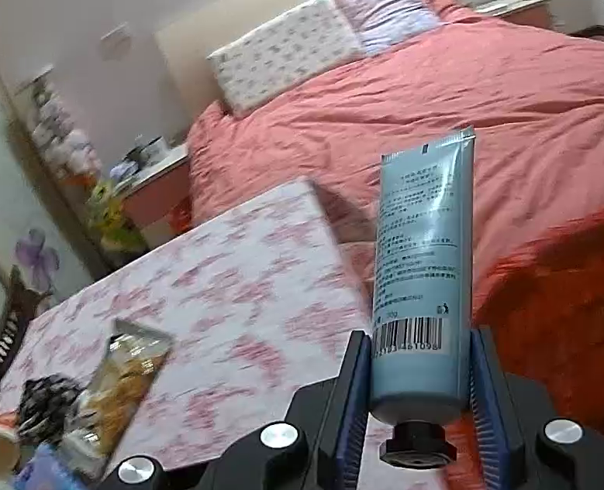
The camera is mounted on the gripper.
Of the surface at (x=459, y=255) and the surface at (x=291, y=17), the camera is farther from the surface at (x=291, y=17).
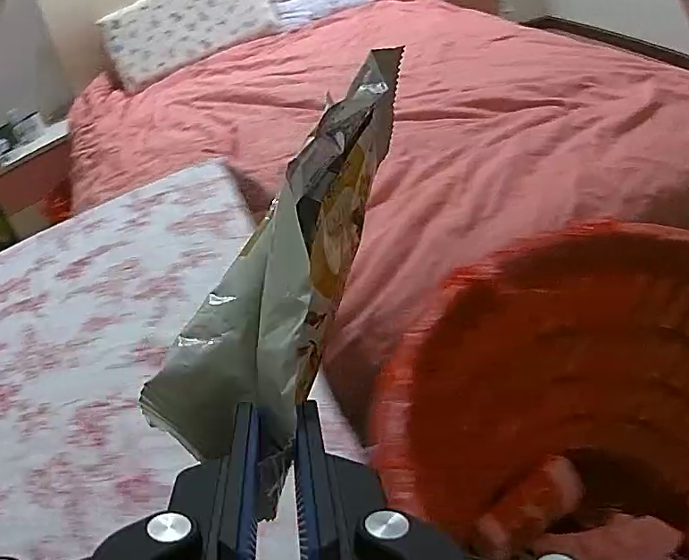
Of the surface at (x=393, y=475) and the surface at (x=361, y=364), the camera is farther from the surface at (x=361, y=364).
